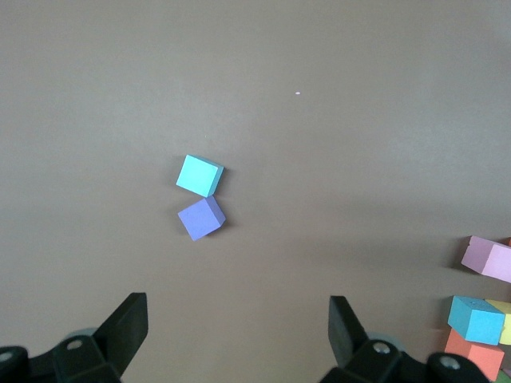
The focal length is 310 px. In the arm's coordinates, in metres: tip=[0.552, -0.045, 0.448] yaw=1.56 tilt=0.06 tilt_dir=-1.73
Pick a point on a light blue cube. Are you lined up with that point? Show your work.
Light blue cube: at (200, 175)
Spot straight below the gripper: (266, 208)
Error right in the picture ≈ -0.117 m
Error up in the picture ≈ 0.067 m
Picture right, in the arm's axes = (cos(yaw), sin(yaw)) = (cos(1.56), sin(1.56)) = (0.011, 1.000)
Picture up, in the arm's axes = (-sin(yaw), cos(yaw)) = (-1.000, 0.011)
Move = error right · picture right + error up · picture up = -0.117 · (0.011, 1.000) + 0.067 · (-1.000, 0.011) = (-0.068, -0.116) m
New position = tip + move = (0.552, -0.045) + (-0.068, -0.116) = (0.484, -0.161) m
Distance to move = √((-0.068)² + (-0.116)²) = 0.134 m
Lined up (within 0.02 m)? 0.134 ≥ 0.02, so no
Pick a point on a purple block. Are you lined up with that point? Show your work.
Purple block: at (203, 217)
Spot straight below the gripper: (266, 208)
Error right in the picture ≈ -0.114 m
Error up in the picture ≈ -0.008 m
Picture right, in the arm's axes = (cos(yaw), sin(yaw)) = (cos(1.56), sin(1.56)) = (0.011, 1.000)
Picture up, in the arm's axes = (-sin(yaw), cos(yaw)) = (-1.000, 0.011)
Move = error right · picture right + error up · picture up = -0.114 · (0.011, 1.000) + (-0.008) · (-1.000, 0.011) = (0.007, -0.114) m
New position = tip + move = (0.552, -0.045) + (0.007, -0.114) = (0.559, -0.159) m
Distance to move = √(0.007² + (-0.114)²) = 0.114 m
Lined up (within 0.02 m)? 0.114 ≥ 0.02, so no
